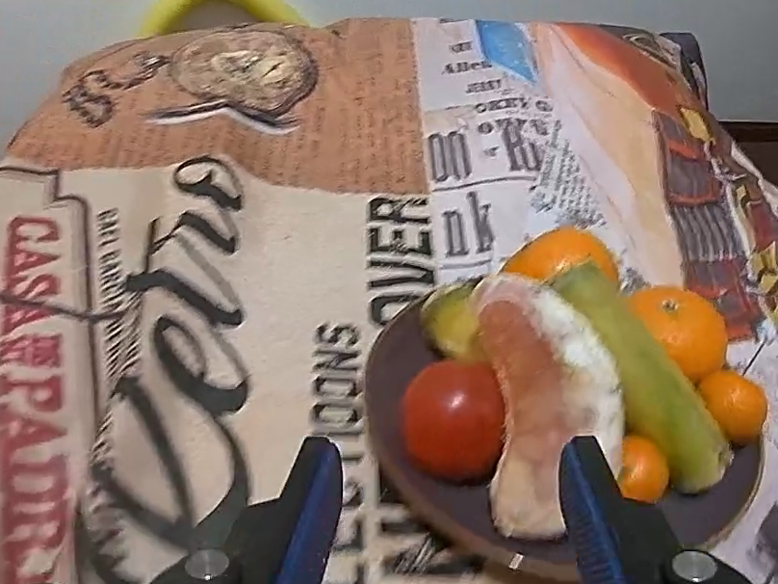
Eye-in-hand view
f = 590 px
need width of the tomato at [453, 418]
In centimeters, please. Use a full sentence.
The real-world width of the tomato at [453, 418] is close to 4.1 cm.
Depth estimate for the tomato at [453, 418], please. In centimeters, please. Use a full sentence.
The tomato at [453, 418] is at a depth of 22.2 cm.
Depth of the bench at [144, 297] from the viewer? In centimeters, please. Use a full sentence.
Looking through the camera, the bench at [144, 297] is about 27.9 cm away.
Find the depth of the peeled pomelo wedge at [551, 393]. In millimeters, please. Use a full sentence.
The distance from the camera to the peeled pomelo wedge at [551, 393] is 219 mm.
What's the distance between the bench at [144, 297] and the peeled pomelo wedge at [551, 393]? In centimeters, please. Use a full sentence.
The direct distance between the bench at [144, 297] and the peeled pomelo wedge at [551, 393] works out to 20.9 cm.
